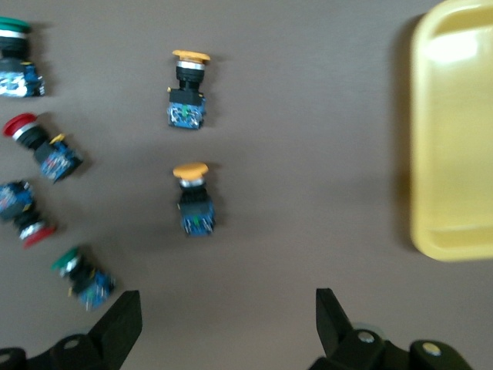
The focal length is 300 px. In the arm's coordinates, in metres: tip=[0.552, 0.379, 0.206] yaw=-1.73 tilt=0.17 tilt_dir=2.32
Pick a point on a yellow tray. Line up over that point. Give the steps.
Yellow tray: pixel (452, 42)
Going straight down, the gripper lands at: (254, 195)
Gap right in the image ≈ 0.201 m
Gap up in the image ≈ 0.164 m
Image right, in the arm's axes = (cos(yaw), sin(yaw)) = (cos(-1.73), sin(-1.73)) = (-0.159, -0.987)
Image up, in the arm's axes = (-sin(yaw), cos(yaw)) = (0.987, -0.159)
Move = gap right · image right + gap up · image up = 0.201 · (-0.159, -0.987) + 0.164 · (0.987, -0.159) = (0.130, -0.224) m
Goal = tip + move = (0.552, 0.379) + (0.130, -0.224) = (0.682, 0.155) m
Distance to move = √(0.130² + (-0.224)²) = 0.259 m
Lined up to begin with (within 0.02 m)? 0.259 ≥ 0.02, so no
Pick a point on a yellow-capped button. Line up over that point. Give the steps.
Yellow-capped button: pixel (190, 171)
Going straight down, the gripper lands at: (254, 195)
Gap right in the image ≈ -0.070 m
Gap up in the image ≈ 0.033 m
Image right, in the arm's axes = (cos(yaw), sin(yaw)) = (cos(-1.73), sin(-1.73)) = (-0.159, -0.987)
Image up, in the arm's axes = (-sin(yaw), cos(yaw)) = (0.987, -0.159)
Move = gap right · image right + gap up · image up = -0.070 · (-0.159, -0.987) + 0.033 · (0.987, -0.159) = (0.044, 0.064) m
Goal = tip + move = (0.552, 0.379) + (0.044, 0.064) = (0.596, 0.443) m
Distance to move = √(0.044² + 0.064²) = 0.078 m
Lined up to begin with (within 0.02 m)? 0.078 ≥ 0.02, so no
